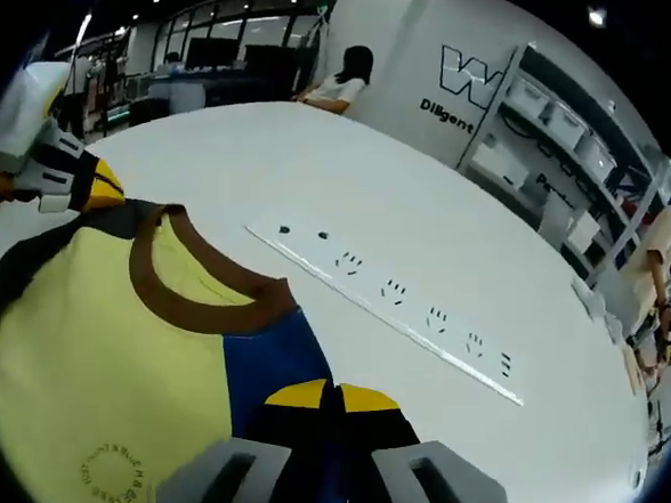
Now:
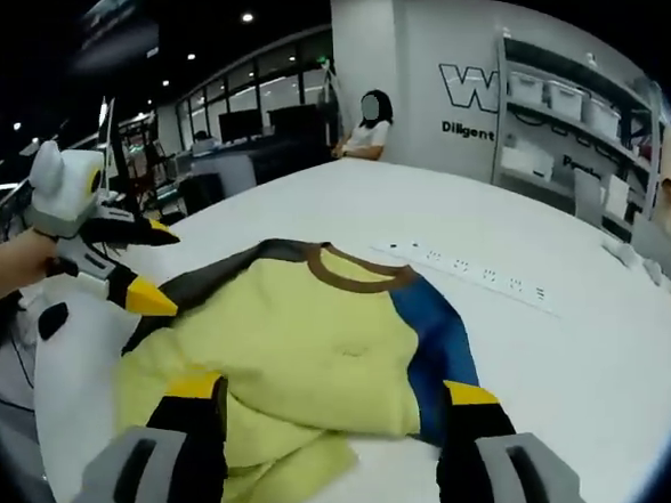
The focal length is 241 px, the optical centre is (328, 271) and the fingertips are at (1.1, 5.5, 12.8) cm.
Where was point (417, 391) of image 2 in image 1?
out of view
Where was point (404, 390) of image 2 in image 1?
out of view
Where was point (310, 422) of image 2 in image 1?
out of view
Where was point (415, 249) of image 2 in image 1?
[321, 243]
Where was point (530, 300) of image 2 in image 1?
[486, 374]
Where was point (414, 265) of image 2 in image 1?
[301, 278]
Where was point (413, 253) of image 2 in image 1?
[314, 251]
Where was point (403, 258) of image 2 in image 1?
[290, 258]
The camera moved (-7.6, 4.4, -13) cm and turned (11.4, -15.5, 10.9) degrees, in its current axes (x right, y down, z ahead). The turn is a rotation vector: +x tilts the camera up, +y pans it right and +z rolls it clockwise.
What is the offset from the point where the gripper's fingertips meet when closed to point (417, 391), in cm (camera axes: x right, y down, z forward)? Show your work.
In image 1: out of view, so can't triangulate
Estimated depth ≈ 14.9 cm
Right of the camera ≈ 6.3 cm
Down from the camera ≈ 8.6 cm
From the fingertips = (right, down, depth) − fingertips = (6.3, 8.6, 14.9) − (1.1, 5.5, 12.8) = (5.2, 3.1, 2.1) cm
Between the fingers? no
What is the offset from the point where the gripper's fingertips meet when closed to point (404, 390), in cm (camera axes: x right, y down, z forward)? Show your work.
In image 1: out of view, so can't triangulate
Estimated depth ≈ 15.2 cm
Right of the camera ≈ 5.5 cm
Down from the camera ≈ 8.5 cm
From the fingertips = (right, down, depth) − fingertips = (5.5, 8.5, 15.2) − (1.1, 5.5, 12.8) = (4.4, 3.0, 2.4) cm
Between the fingers? no
